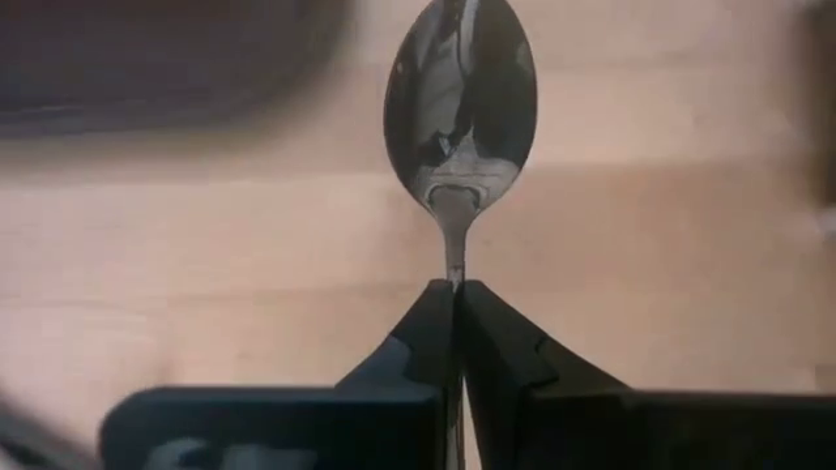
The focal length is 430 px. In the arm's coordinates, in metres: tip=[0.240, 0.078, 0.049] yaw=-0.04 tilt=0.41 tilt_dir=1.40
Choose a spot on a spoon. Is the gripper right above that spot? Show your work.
Spoon: pixel (457, 92)
Going straight down, the gripper lands at: (435, 287)
Offset right in the image ≈ -0.001 m
Offset up in the image ≈ 0.053 m
Image right, in the arm's axes = (cos(yaw), sin(yaw)) = (cos(-0.04), sin(-0.04)) = (0.999, -0.040)
Image up, in the arm's axes = (-sin(yaw), cos(yaw)) = (0.040, 0.999)
Move = offset right * image right + offset up * image up = -0.001 * (0.999, -0.040) + 0.053 * (0.040, 0.999) = (0.001, 0.053) m
Goal = tip + move = (0.240, 0.078) + (0.001, 0.053) = (0.241, 0.131) m
Distance to move = sqrt(0.001^2 + 0.053^2) = 0.053 m
Lined up (within 0.02 m)? 0.053 >= 0.02, so no
